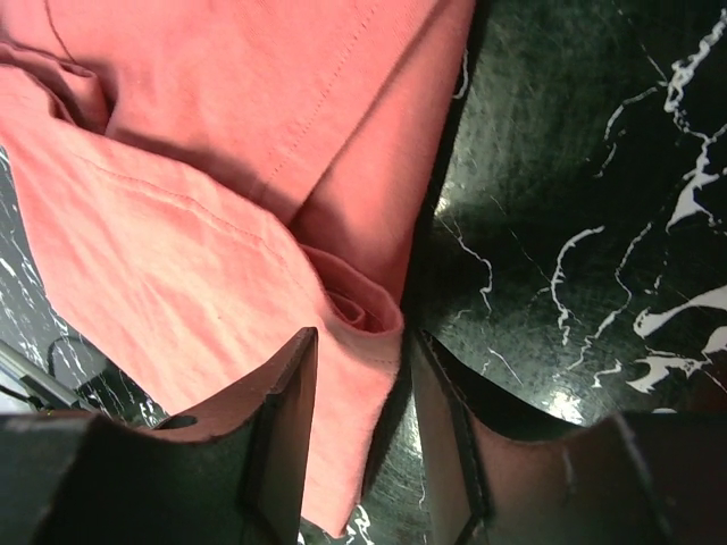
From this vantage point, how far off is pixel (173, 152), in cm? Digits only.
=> 16.8
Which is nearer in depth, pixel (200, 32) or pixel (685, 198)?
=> pixel (685, 198)
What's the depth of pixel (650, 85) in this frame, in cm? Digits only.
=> 9.6
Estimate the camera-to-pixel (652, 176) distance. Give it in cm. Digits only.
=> 10.3
